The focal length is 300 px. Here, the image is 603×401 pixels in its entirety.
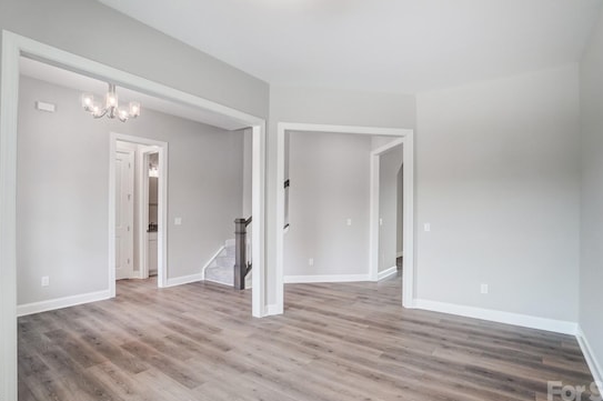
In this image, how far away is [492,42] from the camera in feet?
9.38

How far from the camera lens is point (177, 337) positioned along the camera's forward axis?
3.17 m

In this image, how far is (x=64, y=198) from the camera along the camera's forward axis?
4192 millimetres

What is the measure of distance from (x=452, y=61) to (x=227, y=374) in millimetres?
3723

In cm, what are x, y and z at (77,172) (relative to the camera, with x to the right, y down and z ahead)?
(-313, -38, 431)

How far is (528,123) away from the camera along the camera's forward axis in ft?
11.3

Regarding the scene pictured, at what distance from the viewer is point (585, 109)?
9.47ft

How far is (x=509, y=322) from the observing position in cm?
347

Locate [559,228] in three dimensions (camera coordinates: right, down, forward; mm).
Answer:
(2808, 306, 3247)

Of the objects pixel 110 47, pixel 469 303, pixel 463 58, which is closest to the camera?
pixel 110 47

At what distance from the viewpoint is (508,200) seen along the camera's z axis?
11.6 feet

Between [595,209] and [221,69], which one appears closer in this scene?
[595,209]

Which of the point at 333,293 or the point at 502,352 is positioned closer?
the point at 502,352

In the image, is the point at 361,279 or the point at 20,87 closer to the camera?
the point at 20,87

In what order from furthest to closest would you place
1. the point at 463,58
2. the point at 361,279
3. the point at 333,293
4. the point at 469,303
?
the point at 361,279 → the point at 333,293 → the point at 469,303 → the point at 463,58

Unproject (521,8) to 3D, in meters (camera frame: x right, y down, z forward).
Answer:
(1.68, -1.47, 2.34)

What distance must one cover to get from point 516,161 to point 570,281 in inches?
55.6

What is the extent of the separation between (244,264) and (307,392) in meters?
3.23

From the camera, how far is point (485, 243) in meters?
3.65

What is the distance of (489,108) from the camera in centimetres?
369

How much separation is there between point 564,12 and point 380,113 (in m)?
2.01

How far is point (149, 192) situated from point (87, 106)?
306 centimetres

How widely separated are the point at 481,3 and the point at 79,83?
4651 millimetres
